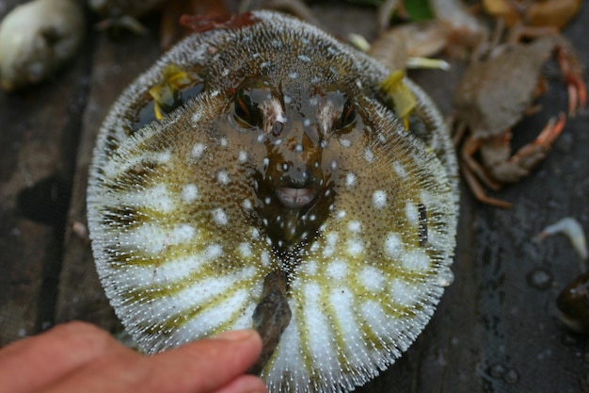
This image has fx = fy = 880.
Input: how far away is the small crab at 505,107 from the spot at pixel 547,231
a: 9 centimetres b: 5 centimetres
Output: b: 5 centimetres
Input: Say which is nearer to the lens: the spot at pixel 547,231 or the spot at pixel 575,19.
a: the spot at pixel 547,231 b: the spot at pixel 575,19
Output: a: the spot at pixel 547,231
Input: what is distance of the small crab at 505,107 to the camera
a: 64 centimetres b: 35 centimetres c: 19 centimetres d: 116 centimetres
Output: b: 35 centimetres
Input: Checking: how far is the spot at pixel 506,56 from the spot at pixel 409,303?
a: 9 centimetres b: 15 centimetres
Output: b: 15 centimetres
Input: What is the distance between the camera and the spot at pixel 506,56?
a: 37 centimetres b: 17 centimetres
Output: a: 37 centimetres
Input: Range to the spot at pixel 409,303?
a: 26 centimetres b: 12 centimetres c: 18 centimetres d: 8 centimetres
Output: a: 26 centimetres
